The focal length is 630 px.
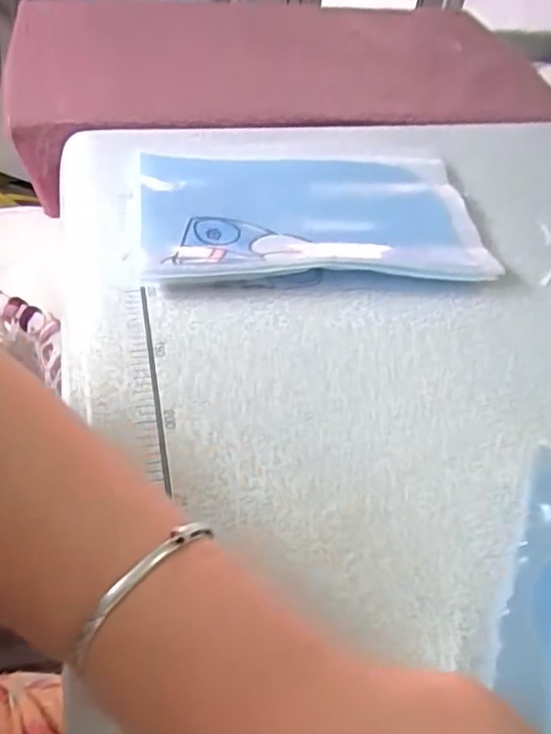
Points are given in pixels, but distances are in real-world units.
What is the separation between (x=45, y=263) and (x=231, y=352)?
70.4cm

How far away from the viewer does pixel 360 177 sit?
18.46 inches

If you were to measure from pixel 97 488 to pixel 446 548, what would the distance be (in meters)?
0.16

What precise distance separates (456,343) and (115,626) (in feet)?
0.86

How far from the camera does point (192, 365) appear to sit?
348 millimetres

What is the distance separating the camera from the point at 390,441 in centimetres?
32.3

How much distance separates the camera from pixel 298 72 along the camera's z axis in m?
0.81

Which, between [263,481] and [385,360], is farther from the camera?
[385,360]

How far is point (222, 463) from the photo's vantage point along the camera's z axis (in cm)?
30.6

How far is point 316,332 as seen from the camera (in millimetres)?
374

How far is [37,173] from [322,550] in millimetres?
402

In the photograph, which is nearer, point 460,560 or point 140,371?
point 460,560

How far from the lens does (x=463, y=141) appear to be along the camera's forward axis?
551 mm

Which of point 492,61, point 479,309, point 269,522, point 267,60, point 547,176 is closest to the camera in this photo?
point 269,522

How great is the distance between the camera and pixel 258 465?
1.012 ft

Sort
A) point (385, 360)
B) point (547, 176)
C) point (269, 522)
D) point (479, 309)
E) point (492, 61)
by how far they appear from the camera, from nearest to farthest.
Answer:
point (269, 522) < point (385, 360) < point (479, 309) < point (547, 176) < point (492, 61)

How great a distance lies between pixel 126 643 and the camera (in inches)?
7.52

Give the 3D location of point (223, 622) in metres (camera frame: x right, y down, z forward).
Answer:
(-0.016, 0.080, 0.193)

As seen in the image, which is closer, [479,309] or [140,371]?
[140,371]

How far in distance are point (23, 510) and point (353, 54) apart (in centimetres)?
72.1

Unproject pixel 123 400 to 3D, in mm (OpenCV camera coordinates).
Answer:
(-80, 18, 327)

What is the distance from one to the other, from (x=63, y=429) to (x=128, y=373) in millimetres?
102

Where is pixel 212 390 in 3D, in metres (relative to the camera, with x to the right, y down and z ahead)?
(-0.034, 0.013, 0.336)
